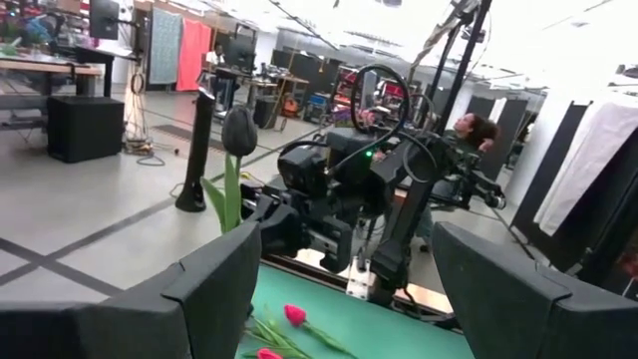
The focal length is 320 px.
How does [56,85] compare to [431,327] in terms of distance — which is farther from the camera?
[56,85]

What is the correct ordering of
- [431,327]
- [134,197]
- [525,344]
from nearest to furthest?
1. [525,344]
2. [431,327]
3. [134,197]

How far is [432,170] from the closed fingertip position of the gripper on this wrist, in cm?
56.7

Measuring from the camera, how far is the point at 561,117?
12.748ft

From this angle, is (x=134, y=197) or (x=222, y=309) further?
(x=134, y=197)

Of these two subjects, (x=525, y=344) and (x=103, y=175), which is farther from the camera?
(x=103, y=175)

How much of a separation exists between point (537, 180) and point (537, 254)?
96.1 cm

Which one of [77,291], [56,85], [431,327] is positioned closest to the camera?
[431,327]

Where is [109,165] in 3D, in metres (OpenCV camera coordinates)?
(-2.128, -0.171, 3.215)

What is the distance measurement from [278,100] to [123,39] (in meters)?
2.463

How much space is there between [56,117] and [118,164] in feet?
2.123

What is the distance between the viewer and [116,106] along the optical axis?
3213 millimetres

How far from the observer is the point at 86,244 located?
206.4 cm

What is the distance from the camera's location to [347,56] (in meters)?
5.188

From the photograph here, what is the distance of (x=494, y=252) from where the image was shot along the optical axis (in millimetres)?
80

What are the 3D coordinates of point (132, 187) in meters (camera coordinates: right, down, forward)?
(-1.710, 0.053, 2.903)

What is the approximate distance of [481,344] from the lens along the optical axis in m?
0.081

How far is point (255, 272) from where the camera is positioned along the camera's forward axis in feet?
0.323

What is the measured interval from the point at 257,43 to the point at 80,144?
3227mm

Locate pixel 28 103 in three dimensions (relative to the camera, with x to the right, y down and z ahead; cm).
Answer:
(-261.3, -70.4, 285.2)

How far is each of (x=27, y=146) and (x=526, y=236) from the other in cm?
546.0

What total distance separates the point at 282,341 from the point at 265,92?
5.485 metres

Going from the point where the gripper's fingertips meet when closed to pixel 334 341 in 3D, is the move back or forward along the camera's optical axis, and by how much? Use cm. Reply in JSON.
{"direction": "forward", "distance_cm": 51.8}

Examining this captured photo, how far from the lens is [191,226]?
2.563m

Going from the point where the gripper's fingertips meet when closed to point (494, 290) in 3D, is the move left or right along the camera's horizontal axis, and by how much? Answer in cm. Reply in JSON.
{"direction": "right", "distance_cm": 3.1}

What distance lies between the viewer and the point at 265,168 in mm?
4261

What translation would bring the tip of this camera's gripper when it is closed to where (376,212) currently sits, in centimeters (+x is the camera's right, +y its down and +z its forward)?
(7.1, 2.6, 36.5)
